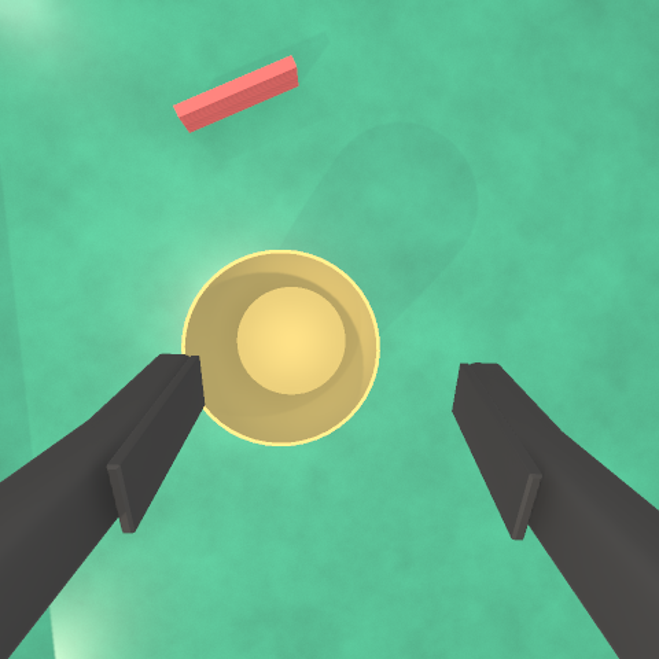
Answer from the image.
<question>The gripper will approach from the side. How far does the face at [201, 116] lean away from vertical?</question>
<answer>about 1 degree</answer>
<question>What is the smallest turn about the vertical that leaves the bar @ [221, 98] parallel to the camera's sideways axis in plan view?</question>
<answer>about 24 degrees</answer>
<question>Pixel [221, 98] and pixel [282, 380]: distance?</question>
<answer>about 189 millimeters</answer>
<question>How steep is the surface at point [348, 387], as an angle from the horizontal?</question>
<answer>about 80 degrees</answer>
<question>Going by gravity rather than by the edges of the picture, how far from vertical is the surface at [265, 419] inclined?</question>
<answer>about 10 degrees</answer>
